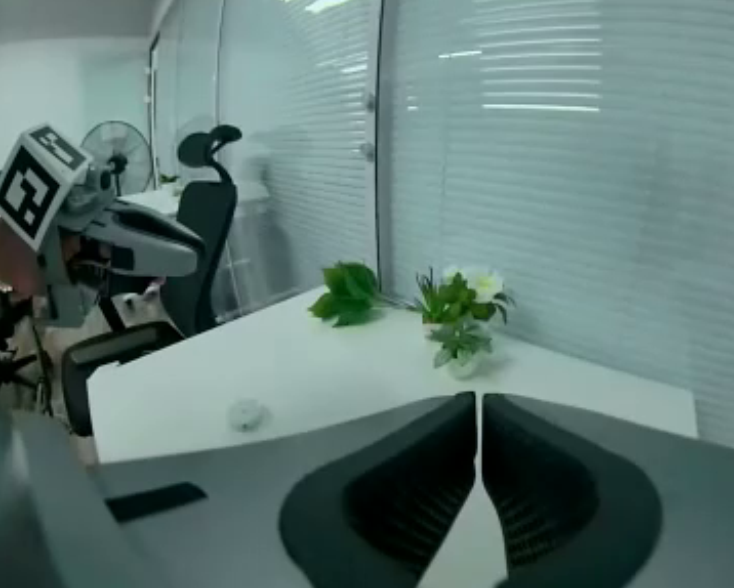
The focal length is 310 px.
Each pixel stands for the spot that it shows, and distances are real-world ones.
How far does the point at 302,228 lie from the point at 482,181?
705 mm

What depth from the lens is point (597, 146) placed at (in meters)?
0.340

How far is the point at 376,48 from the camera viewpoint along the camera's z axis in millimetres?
571

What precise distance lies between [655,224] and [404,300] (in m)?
0.584

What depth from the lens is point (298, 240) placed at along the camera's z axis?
1.126 metres

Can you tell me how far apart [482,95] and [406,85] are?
0.626 ft

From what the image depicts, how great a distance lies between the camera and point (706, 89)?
0.187 metres

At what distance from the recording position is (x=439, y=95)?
52.0 cm

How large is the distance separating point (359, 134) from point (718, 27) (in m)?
0.754

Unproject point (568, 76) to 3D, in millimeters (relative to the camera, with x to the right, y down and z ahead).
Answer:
(290, -335, 330)

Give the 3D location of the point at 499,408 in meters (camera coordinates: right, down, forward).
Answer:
(0.040, 0.038, 0.093)

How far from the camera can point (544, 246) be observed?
18.47 inches

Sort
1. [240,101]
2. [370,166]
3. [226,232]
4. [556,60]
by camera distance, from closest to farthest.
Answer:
[556,60] < [370,166] < [226,232] < [240,101]

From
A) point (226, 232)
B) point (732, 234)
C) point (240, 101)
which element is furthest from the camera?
point (240, 101)

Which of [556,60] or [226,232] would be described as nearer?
[556,60]

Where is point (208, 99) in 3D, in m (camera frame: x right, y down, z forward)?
(-0.946, -1.001, 1.539)

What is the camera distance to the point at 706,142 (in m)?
0.216

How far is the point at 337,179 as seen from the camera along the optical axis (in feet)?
2.779

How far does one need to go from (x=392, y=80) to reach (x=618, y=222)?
0.555 meters

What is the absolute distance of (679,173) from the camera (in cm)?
26.1

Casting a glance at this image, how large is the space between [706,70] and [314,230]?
1038mm

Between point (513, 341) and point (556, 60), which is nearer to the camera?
point (556, 60)

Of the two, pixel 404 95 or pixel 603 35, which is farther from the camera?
pixel 404 95
